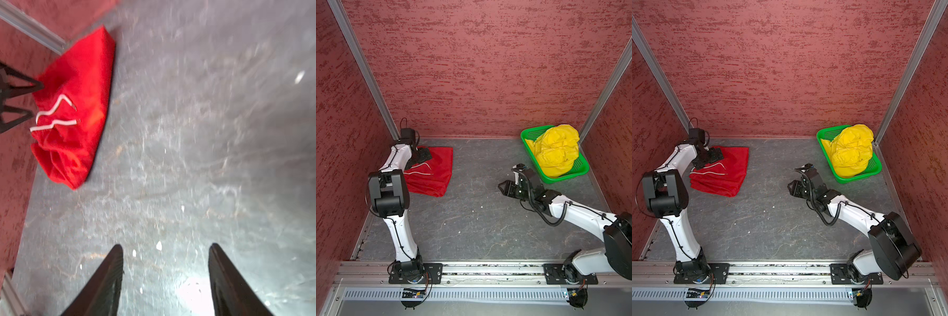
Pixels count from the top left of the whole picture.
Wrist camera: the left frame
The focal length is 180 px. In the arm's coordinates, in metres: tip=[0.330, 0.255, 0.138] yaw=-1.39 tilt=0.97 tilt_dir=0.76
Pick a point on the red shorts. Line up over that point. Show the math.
Red shorts: at (77, 109)
Where the gripper would land: (233, 232)
Error right in the picture: about -0.317 m
Error up in the picture: about 0.236 m
Picture right, in the arm's axes = (cos(yaw), sin(yaw)) = (cos(-1.39), sin(-1.39)) = (0.180, -0.984)
Picture up, in the arm's axes = (-sin(yaw), cos(yaw)) = (0.984, 0.180)
Move = error right * picture right + error up * picture up = -0.317 * (0.180, -0.984) + 0.236 * (0.984, 0.180) = (0.175, 0.354) m
Goal = tip + move = (0.330, 0.255) + (0.175, 0.354) = (0.505, 0.609) m
Distance to move = sqrt(0.175^2 + 0.354^2) = 0.395 m
Lined up before the move (within 0.02 m)? 0.395 >= 0.02, so no
